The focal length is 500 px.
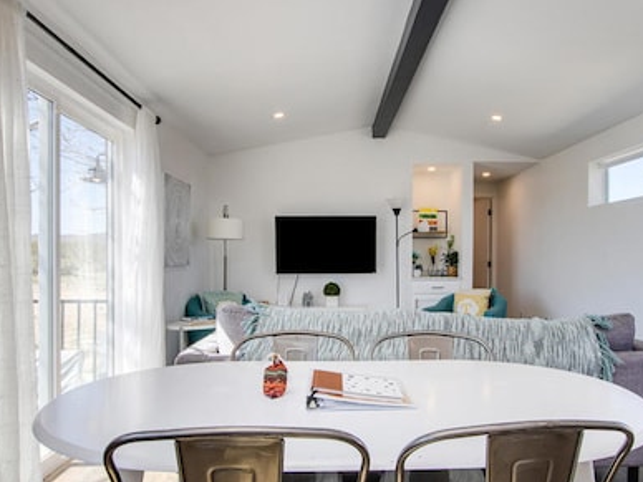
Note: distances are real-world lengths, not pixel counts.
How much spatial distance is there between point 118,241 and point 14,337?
1630 mm

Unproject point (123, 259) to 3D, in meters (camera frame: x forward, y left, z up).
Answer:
(3.44, 1.33, -0.13)

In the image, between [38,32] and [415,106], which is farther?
[415,106]

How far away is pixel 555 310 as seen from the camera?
17.0 feet

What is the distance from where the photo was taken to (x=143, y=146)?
3578 mm

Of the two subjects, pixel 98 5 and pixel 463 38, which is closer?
pixel 98 5

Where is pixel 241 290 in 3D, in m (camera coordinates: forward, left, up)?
(5.72, 0.91, -0.58)

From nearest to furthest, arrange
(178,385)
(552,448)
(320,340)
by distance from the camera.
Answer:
(552,448) < (178,385) < (320,340)

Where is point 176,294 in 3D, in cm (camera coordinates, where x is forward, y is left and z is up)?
(457, 131, -49)

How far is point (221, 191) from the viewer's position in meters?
5.84

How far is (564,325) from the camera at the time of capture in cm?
224

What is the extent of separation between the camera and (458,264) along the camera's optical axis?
230 inches

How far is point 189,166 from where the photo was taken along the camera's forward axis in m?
5.10

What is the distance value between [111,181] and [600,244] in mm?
4067

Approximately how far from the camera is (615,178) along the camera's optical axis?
4.40m

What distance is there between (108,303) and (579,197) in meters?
4.30

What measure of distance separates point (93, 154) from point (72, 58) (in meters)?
0.66

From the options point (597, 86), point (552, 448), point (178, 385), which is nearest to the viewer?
point (552, 448)

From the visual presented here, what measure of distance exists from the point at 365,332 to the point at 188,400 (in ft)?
4.00

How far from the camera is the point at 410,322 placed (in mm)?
2329

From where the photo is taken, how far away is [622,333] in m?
2.25

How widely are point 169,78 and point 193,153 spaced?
5.72 ft
